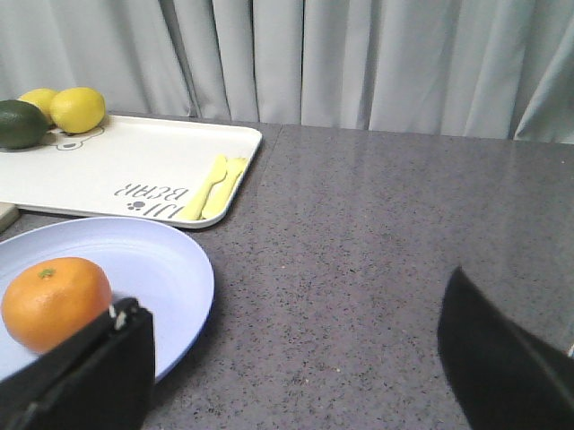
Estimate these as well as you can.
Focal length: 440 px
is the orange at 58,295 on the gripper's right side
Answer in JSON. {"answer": false}
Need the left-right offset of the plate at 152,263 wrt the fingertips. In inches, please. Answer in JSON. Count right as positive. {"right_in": -5.1}
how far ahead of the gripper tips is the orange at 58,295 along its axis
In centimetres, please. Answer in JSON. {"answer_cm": 17.3}
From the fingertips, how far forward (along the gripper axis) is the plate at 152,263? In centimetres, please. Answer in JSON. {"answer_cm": 27.8}
